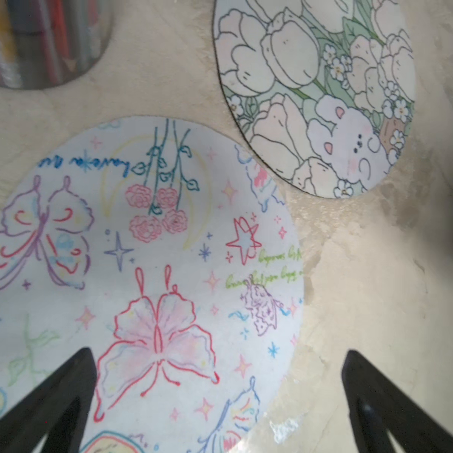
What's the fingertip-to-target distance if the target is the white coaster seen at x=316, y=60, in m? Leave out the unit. 0.179
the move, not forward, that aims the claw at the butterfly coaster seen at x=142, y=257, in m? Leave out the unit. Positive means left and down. (0.042, -0.014)
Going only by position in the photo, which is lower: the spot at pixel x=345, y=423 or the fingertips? the spot at pixel x=345, y=423
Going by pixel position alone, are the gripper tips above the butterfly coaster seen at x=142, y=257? no
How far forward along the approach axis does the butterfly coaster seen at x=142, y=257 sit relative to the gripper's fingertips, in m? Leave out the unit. 0.045
